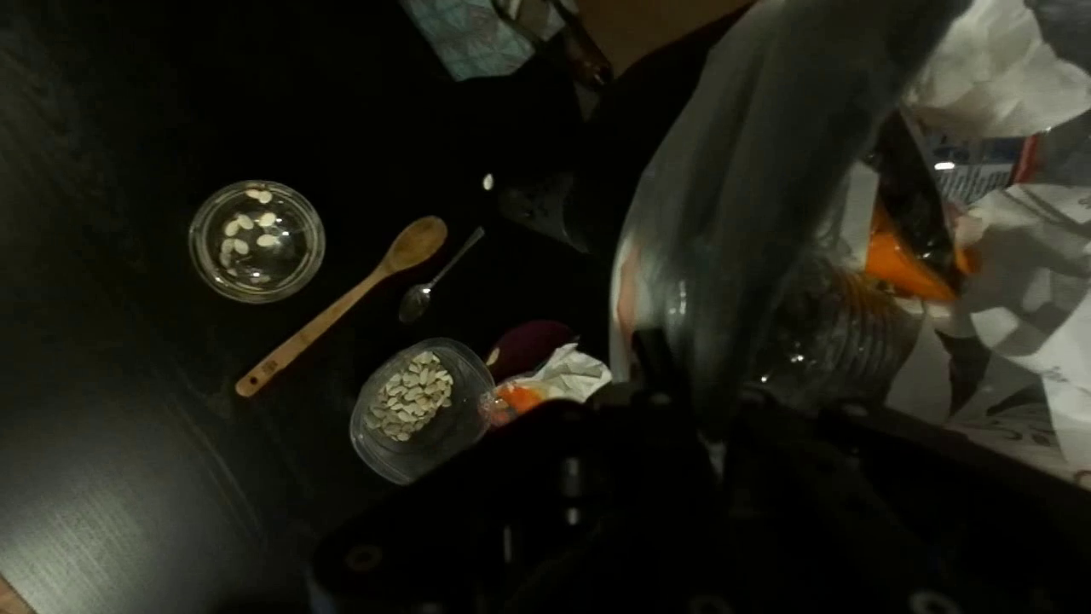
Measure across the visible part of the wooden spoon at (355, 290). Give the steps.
Physical size ≈ 30.8 cm
Edges: (235, 384), (443, 222)
Size in the image = √((443 − 235)² + (384 − 222)²) = 264 px
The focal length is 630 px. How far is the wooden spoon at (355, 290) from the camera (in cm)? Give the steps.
Distance = focal length × physical size / size in the image = 630 × 30.8 / 264 = 73.5 cm
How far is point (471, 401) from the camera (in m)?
0.842
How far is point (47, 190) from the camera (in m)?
0.581
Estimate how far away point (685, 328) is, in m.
0.143
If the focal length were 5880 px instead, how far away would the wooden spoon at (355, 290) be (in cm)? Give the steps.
Distance = focal length × physical size / size in the image = 5880 × 30.8 / 264 = 686.0 cm
